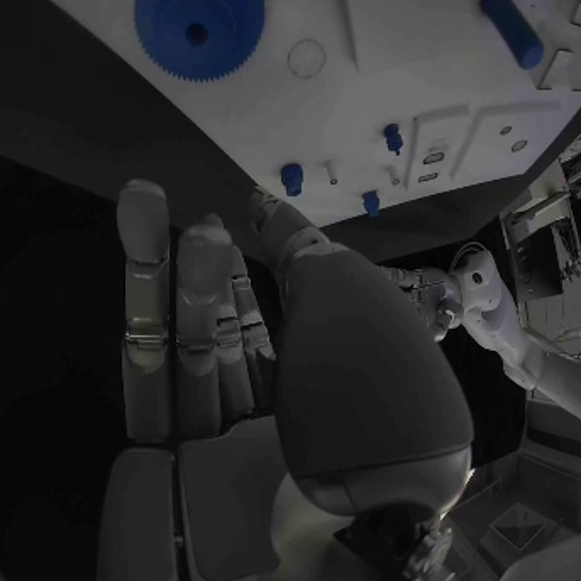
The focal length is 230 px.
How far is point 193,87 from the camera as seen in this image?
113 millimetres

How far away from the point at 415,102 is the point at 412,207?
0.221 m

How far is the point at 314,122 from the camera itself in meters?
0.160

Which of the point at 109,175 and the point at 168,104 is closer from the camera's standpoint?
the point at 168,104

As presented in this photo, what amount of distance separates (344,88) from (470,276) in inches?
13.03

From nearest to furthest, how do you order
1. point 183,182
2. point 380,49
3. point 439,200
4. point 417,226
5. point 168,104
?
point 380,49 < point 168,104 < point 183,182 < point 439,200 < point 417,226

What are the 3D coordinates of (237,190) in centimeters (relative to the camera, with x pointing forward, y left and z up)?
(23.7, 5.8, 8.8)

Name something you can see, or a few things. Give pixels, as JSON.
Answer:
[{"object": "blue gear", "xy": [199, 9]}]

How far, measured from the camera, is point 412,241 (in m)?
0.511

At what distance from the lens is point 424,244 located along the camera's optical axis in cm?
56.2

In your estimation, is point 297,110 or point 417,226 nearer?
point 297,110

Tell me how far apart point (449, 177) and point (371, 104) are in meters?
0.177

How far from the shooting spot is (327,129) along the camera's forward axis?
0.167 m

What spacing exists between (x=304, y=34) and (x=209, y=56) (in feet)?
0.178

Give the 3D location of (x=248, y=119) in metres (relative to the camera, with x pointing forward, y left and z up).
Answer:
(0.146, 0.031, 0.100)

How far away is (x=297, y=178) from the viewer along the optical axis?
20.2cm

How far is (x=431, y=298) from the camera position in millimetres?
326

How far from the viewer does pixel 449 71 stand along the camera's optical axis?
11.0 centimetres
